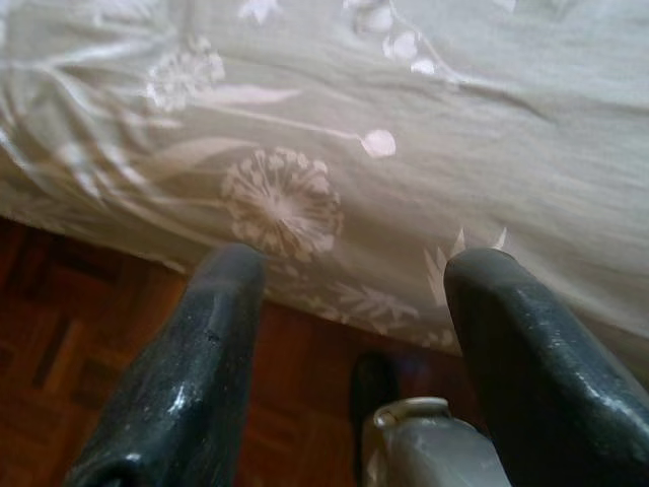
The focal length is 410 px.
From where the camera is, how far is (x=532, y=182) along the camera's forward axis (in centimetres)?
25.4

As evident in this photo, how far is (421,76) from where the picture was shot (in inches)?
10.85

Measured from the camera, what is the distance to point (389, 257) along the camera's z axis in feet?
0.916

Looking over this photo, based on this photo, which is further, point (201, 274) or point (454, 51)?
point (454, 51)

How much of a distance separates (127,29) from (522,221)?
0.311 metres

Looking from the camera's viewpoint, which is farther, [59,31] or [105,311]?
[105,311]

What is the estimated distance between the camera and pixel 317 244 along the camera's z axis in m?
0.289

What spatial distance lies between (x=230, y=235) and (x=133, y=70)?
0.455 ft

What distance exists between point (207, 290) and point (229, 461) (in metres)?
0.029

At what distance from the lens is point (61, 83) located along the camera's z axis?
0.975 feet

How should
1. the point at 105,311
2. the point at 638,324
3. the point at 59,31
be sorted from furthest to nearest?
the point at 105,311
the point at 59,31
the point at 638,324

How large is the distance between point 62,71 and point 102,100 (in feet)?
0.131

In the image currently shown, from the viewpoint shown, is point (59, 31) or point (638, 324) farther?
point (59, 31)

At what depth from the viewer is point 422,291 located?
287 millimetres

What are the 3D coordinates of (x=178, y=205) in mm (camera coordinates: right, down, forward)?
(-106, -27, 301)

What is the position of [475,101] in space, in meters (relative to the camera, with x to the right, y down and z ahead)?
(0.101, -0.093, 0.268)

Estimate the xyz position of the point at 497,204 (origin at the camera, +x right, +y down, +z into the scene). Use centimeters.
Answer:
(11.0, -2.3, 25.5)

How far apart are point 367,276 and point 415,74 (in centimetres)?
14.3

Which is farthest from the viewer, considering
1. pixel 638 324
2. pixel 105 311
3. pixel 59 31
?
pixel 105 311

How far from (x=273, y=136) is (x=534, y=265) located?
0.190m

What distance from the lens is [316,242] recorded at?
0.289 meters

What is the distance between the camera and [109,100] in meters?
0.293

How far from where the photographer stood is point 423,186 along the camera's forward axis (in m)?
0.262
